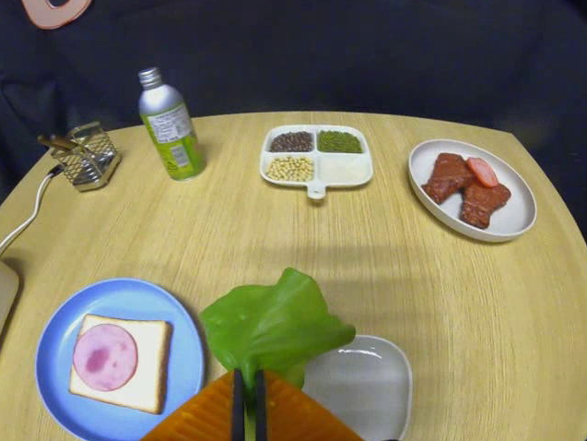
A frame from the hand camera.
Please determine how far apart the surface at (420, 313) and the surface at (210, 435) are. 24.7 centimetres.
How far does the surface at (22, 276) lie from the point of view of this shot? 32.3 centimetres.
Please tell me the depth of the surface at (401, 228) as seen from the camera. 33.9 centimetres.
which is deeper the surface at (420, 313) or the surface at (435, 257) The surface at (435, 257).
Which is nearest the camera out of the surface at (199, 173) and the surface at (210, 435)? The surface at (210, 435).
